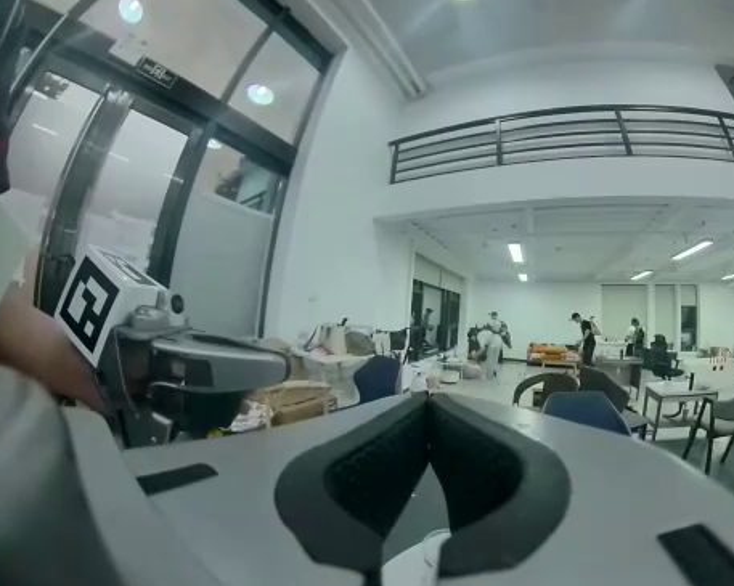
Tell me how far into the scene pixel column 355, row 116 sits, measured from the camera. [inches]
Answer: Around 118 inches
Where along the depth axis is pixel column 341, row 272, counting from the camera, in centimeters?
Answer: Around 315 centimeters
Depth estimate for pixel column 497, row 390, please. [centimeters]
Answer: Around 441 centimeters
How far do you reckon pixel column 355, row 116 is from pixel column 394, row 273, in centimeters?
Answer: Around 251 centimeters
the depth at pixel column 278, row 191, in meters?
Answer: Around 2.79 meters
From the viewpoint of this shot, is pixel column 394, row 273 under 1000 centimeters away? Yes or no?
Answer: Yes
